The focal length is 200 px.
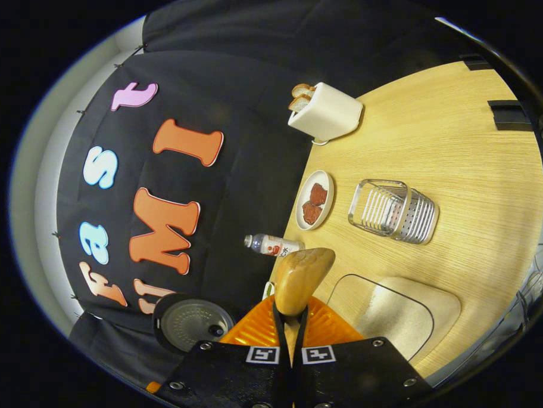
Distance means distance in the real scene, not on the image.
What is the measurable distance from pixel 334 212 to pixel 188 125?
690 millimetres

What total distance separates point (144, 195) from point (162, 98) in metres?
0.50

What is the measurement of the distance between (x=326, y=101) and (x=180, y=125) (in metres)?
0.60

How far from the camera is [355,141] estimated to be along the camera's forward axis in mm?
482

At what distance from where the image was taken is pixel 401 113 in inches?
12.08

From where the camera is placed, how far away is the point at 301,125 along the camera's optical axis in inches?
21.35

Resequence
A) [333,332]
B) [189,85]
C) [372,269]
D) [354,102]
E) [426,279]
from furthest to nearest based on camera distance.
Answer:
1. [189,85]
2. [354,102]
3. [372,269]
4. [426,279]
5. [333,332]

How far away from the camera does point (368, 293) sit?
0.29 m

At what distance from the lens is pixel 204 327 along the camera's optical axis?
0.36 meters

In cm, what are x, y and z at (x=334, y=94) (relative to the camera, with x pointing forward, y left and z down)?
(39.6, -15.4, -32.4)

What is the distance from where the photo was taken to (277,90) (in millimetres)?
730

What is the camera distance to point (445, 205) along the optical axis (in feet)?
0.63

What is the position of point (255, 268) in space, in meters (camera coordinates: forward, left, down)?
(0.833, 0.080, 0.339)

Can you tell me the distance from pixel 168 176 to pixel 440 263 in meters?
0.88

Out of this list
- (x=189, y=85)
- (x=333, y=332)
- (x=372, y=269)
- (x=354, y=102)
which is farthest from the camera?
(x=189, y=85)

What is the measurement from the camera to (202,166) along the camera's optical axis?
72.8 cm

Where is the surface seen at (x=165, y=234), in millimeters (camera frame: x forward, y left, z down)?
(714, 455, 140)

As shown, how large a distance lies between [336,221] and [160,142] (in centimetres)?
76.1

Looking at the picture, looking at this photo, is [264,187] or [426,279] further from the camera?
[264,187]

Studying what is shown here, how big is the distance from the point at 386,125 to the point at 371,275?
1.266 ft

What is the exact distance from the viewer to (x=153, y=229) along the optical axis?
698 millimetres

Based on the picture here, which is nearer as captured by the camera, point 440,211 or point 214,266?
point 440,211

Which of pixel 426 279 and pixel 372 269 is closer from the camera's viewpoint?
pixel 426 279
